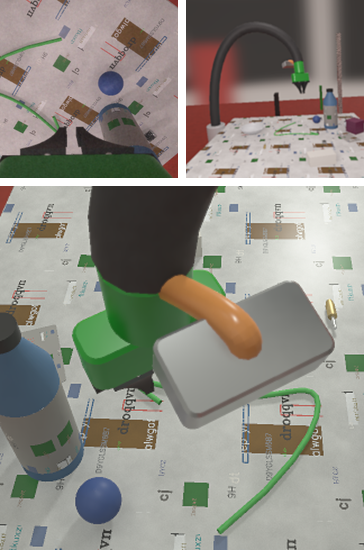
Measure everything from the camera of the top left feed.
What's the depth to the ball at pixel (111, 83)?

26.8 centimeters

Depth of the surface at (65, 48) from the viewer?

27.4 centimeters

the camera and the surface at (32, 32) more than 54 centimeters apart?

No

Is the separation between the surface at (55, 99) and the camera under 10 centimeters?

No

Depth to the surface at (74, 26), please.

26.2 centimeters

